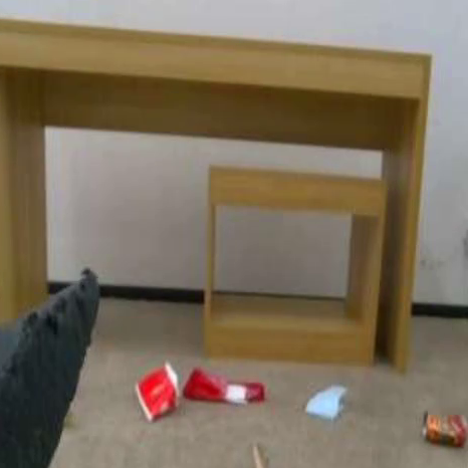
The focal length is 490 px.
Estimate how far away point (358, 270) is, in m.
1.746
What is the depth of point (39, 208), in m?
1.767
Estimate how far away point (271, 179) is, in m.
1.516
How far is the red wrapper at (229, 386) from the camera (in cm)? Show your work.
Actual size ≈ 21.2 cm
Edge pixels: (186, 382), (263, 390)
Size in pixels = sqrt((263 - 186)^2 + (390 - 382)^2) = 77 px
Depth = focal length * actual size / size in pixels = 490 * 21.2 / 77 = 134.9 cm
